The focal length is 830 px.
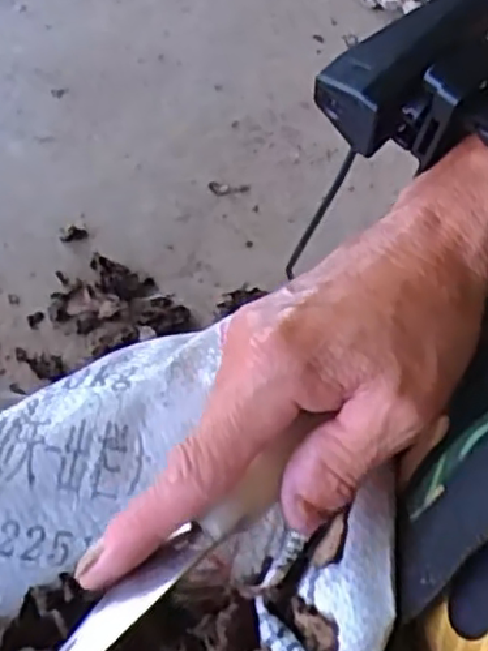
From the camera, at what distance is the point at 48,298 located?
88.8cm

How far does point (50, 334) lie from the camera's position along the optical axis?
33.62 inches

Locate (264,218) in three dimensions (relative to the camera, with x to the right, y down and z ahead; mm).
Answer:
(24, -126, 965)

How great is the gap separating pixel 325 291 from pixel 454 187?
57 millimetres

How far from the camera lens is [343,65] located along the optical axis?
0.282 metres

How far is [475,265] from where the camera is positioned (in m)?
0.264

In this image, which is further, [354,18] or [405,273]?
[354,18]

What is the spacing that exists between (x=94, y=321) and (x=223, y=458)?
620 millimetres

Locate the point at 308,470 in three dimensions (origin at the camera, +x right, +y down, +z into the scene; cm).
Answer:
(2.0, 4.4, 26.0)

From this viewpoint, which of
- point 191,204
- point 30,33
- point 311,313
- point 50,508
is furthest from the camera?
point 30,33

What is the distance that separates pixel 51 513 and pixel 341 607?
10.6cm

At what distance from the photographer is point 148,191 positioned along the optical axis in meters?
0.979

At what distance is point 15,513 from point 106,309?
563 millimetres

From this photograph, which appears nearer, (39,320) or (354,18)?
(39,320)

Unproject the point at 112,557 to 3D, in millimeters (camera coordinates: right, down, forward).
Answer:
(-38, 66, 250)

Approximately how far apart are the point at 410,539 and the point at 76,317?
2.044 feet

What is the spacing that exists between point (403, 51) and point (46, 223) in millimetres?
728

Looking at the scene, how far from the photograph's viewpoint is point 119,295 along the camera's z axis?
0.870 metres

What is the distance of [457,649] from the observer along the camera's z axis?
0.261m

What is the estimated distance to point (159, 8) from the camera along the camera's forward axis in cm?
120.8

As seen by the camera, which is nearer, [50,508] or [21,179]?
[50,508]

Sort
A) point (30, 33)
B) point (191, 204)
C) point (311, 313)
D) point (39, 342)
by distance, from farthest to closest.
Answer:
point (30, 33) > point (191, 204) > point (39, 342) > point (311, 313)

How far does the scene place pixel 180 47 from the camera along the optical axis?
3.800 feet
